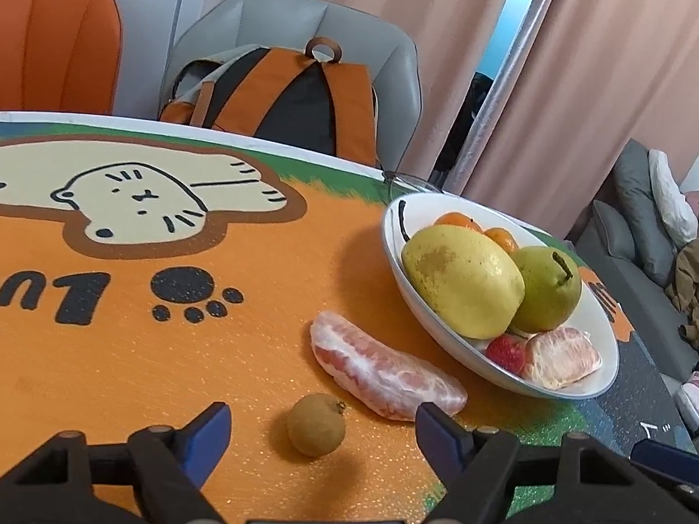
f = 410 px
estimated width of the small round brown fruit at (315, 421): 1.0 inches
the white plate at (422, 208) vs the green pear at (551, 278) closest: the green pear
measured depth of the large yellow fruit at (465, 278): 8.7 inches
